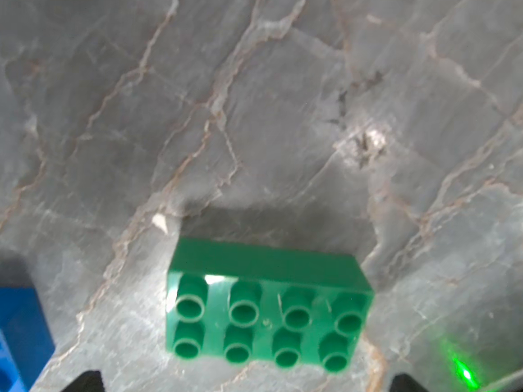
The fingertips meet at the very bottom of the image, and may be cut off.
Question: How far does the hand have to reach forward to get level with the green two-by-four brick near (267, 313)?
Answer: About 11 mm

